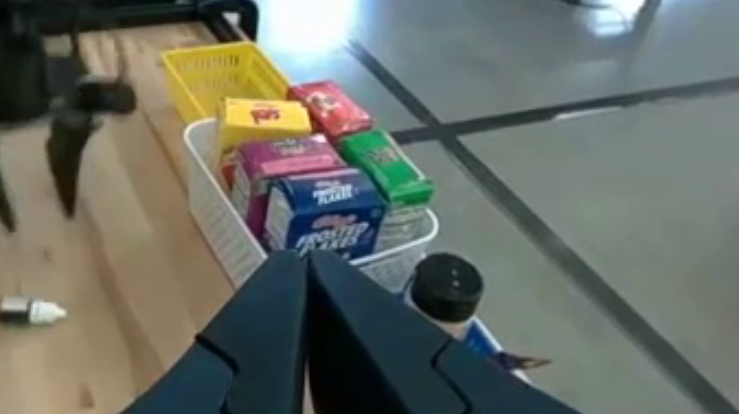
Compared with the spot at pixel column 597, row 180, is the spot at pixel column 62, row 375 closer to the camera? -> Yes.
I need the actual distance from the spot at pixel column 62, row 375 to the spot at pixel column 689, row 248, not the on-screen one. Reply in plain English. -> Estimated: 203.4 cm.
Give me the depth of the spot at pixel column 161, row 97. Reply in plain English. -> Roughly 75.8 cm.
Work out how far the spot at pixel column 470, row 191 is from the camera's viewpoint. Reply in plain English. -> I'd say 216.3 cm.
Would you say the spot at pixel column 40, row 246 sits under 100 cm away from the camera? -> Yes.
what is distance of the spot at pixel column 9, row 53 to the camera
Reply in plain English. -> Close to 46.6 cm.
